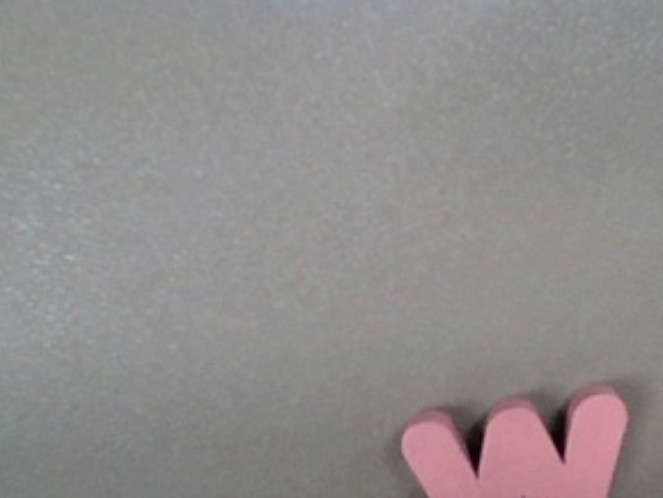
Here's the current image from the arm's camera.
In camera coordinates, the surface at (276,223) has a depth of 14.2 cm.
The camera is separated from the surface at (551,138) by 13.5 cm.
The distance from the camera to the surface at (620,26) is 13.2 cm.
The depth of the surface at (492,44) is 13.5 cm.
